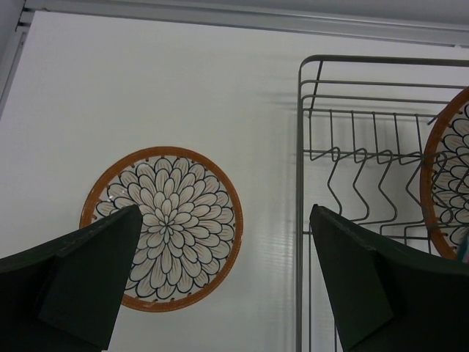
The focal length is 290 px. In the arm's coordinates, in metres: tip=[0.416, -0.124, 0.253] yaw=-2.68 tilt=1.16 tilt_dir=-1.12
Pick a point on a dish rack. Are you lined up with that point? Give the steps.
Dish rack: pixel (368, 109)
Spot straight below the gripper: (229, 241)
Error right in the image ~ 0.209 m
Error up in the image ~ 0.191 m
Image right, in the arm's axes = (cos(yaw), sin(yaw)) = (cos(-2.68), sin(-2.68)) = (-0.895, -0.445)
Image up, in the arm's axes = (-sin(yaw), cos(yaw)) = (0.445, -0.895)
Move = error right * image right + error up * image up = 0.209 * (-0.895, -0.445) + 0.191 * (0.445, -0.895) = (-0.102, -0.264) m
Target = tip + move = (0.416, -0.124) + (-0.102, -0.264) = (0.314, -0.388) m
Distance to move = sqrt((-0.102)**2 + (-0.264)**2) = 0.283 m
Lined up (within 0.02 m)? 0.283 >= 0.02, so no
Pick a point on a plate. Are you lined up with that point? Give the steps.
Plate: pixel (186, 198)
Spot straight below the gripper: (229, 241)
Error right in the image ~ -0.059 m
Error up in the image ~ 0.059 m
Image right, in the arm's axes = (cos(yaw), sin(yaw)) = (cos(-2.68), sin(-2.68)) = (-0.895, -0.445)
Image up, in the arm's axes = (-sin(yaw), cos(yaw)) = (0.445, -0.895)
Move = error right * image right + error up * image up = -0.059 * (-0.895, -0.445) + 0.059 * (0.445, -0.895) = (0.079, -0.027) m
Target = tip + move = (0.416, -0.124) + (0.079, -0.027) = (0.495, -0.151) m
Distance to move = sqrt(0.079**2 + (-0.027)**2) = 0.083 m
Lined up (within 0.02 m)? 0.083 >= 0.02, so no
